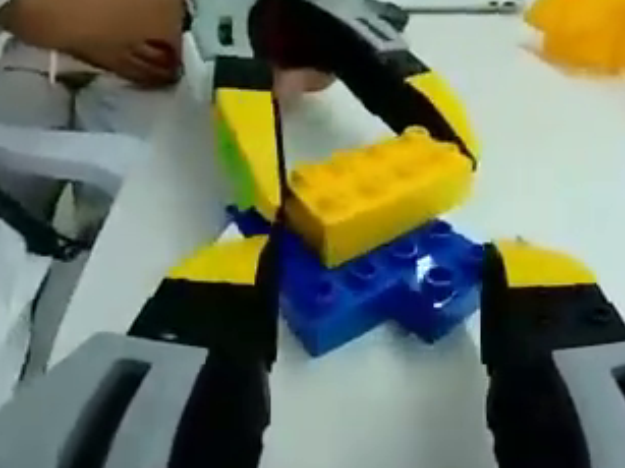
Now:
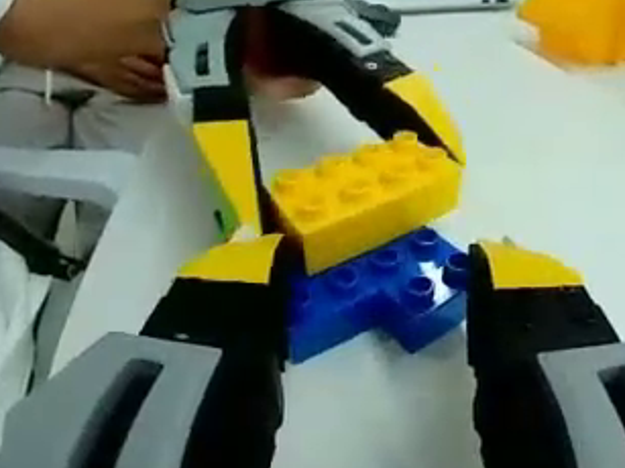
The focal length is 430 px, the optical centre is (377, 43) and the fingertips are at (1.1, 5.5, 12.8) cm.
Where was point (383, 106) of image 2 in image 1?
[400, 102]
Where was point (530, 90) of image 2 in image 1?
[535, 93]
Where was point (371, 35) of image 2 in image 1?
[388, 31]
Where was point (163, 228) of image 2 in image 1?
[166, 215]
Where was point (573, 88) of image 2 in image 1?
[576, 94]
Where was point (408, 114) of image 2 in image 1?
[425, 110]
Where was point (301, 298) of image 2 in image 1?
[321, 290]
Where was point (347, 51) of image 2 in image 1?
[368, 46]
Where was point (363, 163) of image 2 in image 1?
[378, 157]
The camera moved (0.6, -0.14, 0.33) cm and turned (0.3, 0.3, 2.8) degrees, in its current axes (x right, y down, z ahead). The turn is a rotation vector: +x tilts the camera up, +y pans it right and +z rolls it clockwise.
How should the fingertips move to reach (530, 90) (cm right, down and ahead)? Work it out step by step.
Same point in image 1: (535, 93)
Lens distortion: small
Corrected for the turn = (535, 93) rotated by (-0.3, -0.3, -2.8) degrees = (535, 87)
Parallax in x = 535 - 530 = 5 px, too small to triangulate
Depth by eye ≈ 31.2 cm
Right of the camera ≈ 11.6 cm
Down from the camera ≈ 3.6 cm
Offset = (right, down, depth) - fingertips = (11.6, 3.6, 31.2) - (1.1, 5.5, 12.8) = (10.5, -1.9, 18.4) cm
Between the fingers? no
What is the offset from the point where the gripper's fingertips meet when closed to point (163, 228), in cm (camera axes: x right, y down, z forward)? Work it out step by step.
Same point in image 1: (166, 215)
Lens distortion: too large to triangulate
Depth by eye ≈ 15.9 cm
Right of the camera ≈ -9.4 cm
Down from the camera ≈ 8.1 cm
Offset = (right, down, depth) - fingertips = (-9.4, 8.1, 15.9) - (1.1, 5.5, 12.8) = (-10.5, 2.6, 3.1) cm
Between the fingers? no
